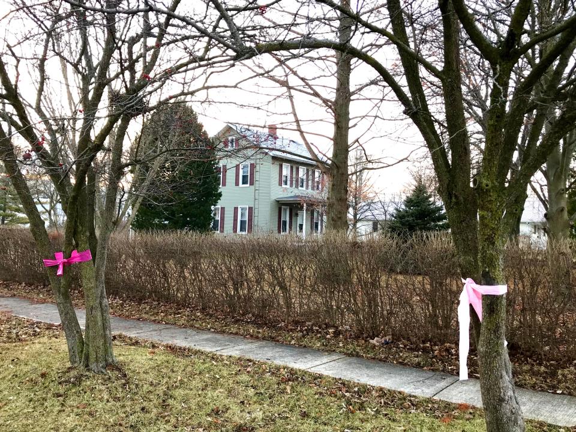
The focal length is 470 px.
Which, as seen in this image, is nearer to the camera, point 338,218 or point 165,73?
point 165,73

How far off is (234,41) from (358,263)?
423 centimetres

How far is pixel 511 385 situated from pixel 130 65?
435 cm

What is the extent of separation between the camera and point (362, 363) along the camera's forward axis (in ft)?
20.3

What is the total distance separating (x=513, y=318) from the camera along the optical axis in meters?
5.84

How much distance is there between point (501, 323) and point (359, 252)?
391cm

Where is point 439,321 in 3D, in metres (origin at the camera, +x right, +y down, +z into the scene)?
(2.06, 1.43, 6.45)

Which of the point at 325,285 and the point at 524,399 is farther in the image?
the point at 325,285

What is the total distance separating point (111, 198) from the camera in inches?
199

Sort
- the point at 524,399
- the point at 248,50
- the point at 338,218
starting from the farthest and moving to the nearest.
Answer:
the point at 338,218, the point at 524,399, the point at 248,50

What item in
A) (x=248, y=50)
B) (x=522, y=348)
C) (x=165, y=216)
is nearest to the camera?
(x=248, y=50)

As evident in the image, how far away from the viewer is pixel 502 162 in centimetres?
371

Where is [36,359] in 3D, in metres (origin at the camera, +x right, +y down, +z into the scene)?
(-2.99, 1.70, 5.65)

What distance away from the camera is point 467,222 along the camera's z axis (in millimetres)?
3830

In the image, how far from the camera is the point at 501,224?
3.54m

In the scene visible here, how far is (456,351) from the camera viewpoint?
6.35 m

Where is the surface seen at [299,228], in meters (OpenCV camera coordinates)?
(0.74, 0.86, 31.56)

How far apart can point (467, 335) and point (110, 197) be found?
373cm

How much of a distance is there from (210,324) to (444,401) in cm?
479

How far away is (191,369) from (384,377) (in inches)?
89.2

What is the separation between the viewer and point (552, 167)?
13.0 metres

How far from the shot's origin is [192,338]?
745cm
